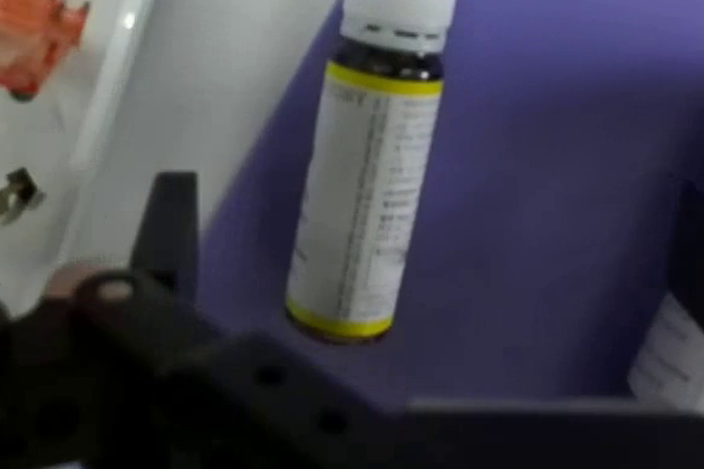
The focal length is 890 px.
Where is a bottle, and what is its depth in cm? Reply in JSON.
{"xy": [375, 124], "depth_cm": 17.4}
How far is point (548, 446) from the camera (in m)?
0.091
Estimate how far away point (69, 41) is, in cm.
14.8
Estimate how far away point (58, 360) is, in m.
0.111
